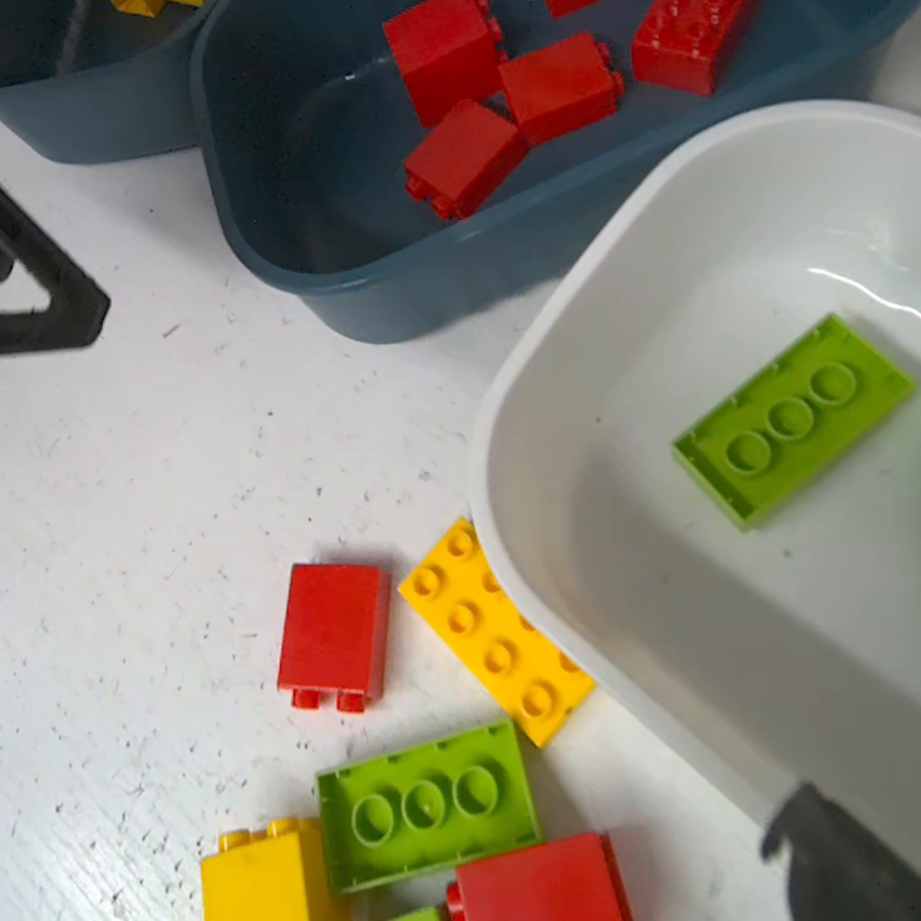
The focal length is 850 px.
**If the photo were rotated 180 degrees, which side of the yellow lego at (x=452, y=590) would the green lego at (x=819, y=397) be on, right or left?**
left

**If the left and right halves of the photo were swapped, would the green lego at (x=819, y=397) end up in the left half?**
yes

